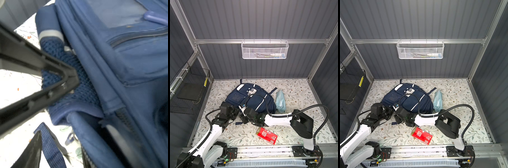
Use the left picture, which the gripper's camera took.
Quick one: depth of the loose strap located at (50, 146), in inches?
6.3

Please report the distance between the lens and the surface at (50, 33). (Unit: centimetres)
9.6

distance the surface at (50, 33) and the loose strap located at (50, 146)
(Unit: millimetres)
169

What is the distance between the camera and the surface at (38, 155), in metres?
0.063

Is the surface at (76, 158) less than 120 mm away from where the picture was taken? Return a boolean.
False

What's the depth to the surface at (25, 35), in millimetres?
285

